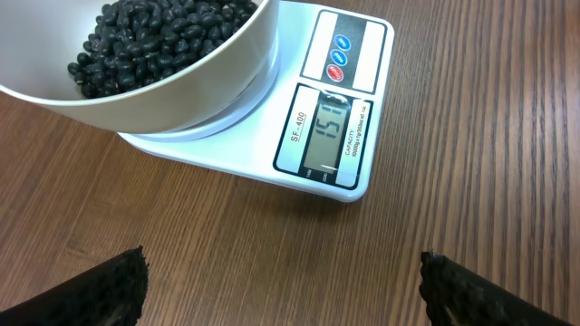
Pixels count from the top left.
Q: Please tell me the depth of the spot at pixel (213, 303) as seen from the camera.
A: about 18.7cm
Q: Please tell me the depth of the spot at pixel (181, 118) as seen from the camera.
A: about 15.3cm
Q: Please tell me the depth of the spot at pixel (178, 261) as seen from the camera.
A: about 19.9cm
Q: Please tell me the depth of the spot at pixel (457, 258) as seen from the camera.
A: about 18.3cm
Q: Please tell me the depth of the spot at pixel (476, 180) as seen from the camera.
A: about 19.8cm
